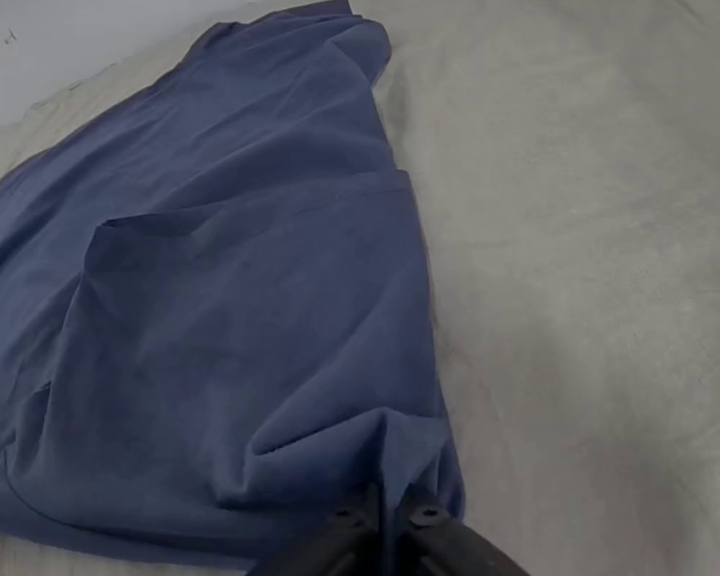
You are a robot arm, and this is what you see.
**Which of the surface at (x=705, y=344) or the surface at (x=155, y=328) is the shorter distance from the camera? Tell me briefly.**
The surface at (x=705, y=344) is nearer.

**Which of the surface at (x=632, y=569) or the surface at (x=132, y=450) is the shorter distance from the camera? Tell me briefly.**
The surface at (x=632, y=569) is nearer.

**Which of the surface at (x=344, y=103) or the surface at (x=668, y=230) is the shorter distance from the camera? Tell me briefly.**
The surface at (x=668, y=230) is nearer.

**For this image, determine the depth of the surface at (x=430, y=263). Tell me briefly.**
Looks like 16.6 cm.

**Based on this photo, what's the distance between the surface at (x=155, y=328) and the surface at (x=344, y=103)? Tell me briefly.**
Somewhere around 16.5 cm.

**How far would I have to move to get from the surface at (x=705, y=344) to the surface at (x=668, y=230) in a straight line? Tell me briefly.**
Looks like 5.5 cm.

